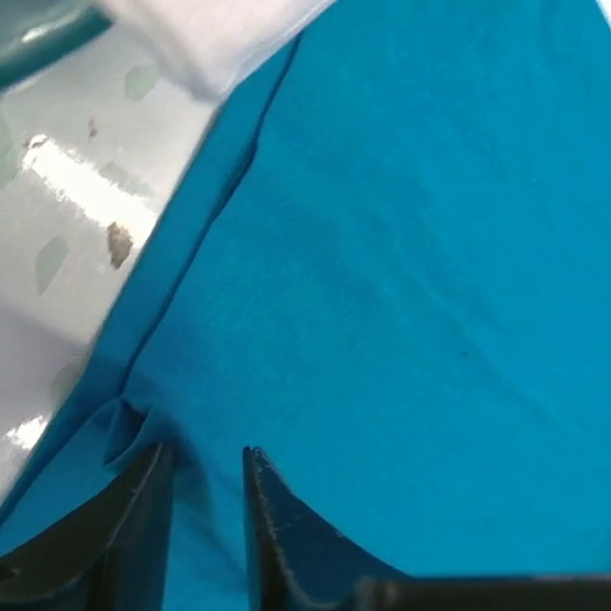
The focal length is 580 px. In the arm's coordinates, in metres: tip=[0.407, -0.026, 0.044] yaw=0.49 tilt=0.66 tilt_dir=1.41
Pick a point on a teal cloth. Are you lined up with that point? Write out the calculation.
Teal cloth: pixel (417, 281)
Where the gripper would land if lowered straight down: (163, 408)
Error right in the image ≈ 0.096 m
Error up in the image ≈ 0.031 m
Image right, in the arm's axes = (cos(yaw), sin(yaw)) = (cos(0.49), sin(0.49)) = (0.882, 0.471)
Image up, in the arm's axes = (-sin(yaw), cos(yaw)) = (-0.471, 0.882)
Move = error right * image right + error up * image up = 0.096 * (0.882, 0.471) + 0.031 * (-0.471, 0.882) = (0.070, 0.073) m
Target = tip + move = (0.407, -0.026) + (0.070, 0.073) = (0.477, 0.047) m
Length of the move = sqrt(0.070^2 + 0.073^2) = 0.101 m
Lined up (within 0.02 m)? 0.101 >= 0.02, so no
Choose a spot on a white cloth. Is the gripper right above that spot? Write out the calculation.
White cloth: pixel (206, 45)
Where the gripper would land if lowered straight down: (163, 408)
Error right in the image ≈ -0.021 m, ignoring height (the point only appears right of the landing spot because of the viewpoint)
Error up in the image ≈ 0.085 m
Image right, in the arm's axes = (cos(yaw), sin(yaw)) = (cos(0.49), sin(0.49)) = (0.882, 0.471)
Image up, in the arm's axes = (-sin(yaw), cos(yaw)) = (-0.471, 0.882)
Move = error right * image right + error up * image up = -0.021 * (0.882, 0.471) + 0.085 * (-0.471, 0.882) = (-0.059, 0.065) m
Target = tip + move = (0.407, -0.026) + (-0.059, 0.065) = (0.348, 0.039) m
Length of the move = sqrt((-0.059)^2 + 0.065^2) = 0.088 m
Lined up (within 0.02 m)? 0.088 >= 0.02, so no
